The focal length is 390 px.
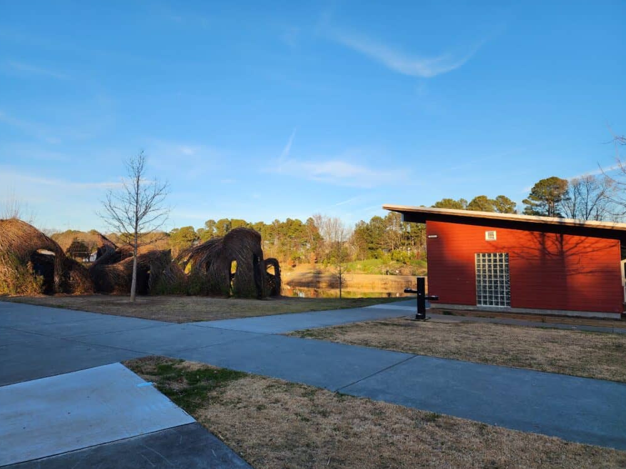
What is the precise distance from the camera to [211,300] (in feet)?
54.9

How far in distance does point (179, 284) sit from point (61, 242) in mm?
12204

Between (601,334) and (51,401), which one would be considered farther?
(601,334)

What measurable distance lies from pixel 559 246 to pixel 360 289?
2287 cm

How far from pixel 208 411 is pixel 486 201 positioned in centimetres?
5375

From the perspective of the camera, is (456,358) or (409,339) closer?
(456,358)

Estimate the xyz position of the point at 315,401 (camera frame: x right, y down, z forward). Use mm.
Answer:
(24, 1842, 4258)

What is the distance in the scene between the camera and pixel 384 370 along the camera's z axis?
5579 millimetres

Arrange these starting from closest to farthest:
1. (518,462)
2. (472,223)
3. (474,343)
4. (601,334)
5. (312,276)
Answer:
(518,462), (474,343), (601,334), (472,223), (312,276)

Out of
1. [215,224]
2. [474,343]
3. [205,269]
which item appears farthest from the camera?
[215,224]

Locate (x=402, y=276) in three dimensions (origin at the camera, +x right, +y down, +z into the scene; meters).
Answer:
(9.78, 4.56, 42.16)

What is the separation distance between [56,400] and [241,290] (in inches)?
561

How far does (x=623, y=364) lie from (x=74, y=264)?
20645mm

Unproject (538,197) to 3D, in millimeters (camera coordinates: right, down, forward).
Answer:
(26240, -4302, 45110)

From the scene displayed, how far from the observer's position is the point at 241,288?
60.2 ft

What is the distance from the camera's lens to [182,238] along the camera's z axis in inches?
2592

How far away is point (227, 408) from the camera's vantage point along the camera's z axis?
400 centimetres

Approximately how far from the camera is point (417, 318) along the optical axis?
11.6 meters

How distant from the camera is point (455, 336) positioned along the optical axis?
864 cm

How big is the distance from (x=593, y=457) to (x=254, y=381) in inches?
138

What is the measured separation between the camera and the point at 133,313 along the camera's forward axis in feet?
38.0

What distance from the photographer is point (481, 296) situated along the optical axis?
14.5 meters

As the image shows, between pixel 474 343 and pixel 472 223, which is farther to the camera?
pixel 472 223
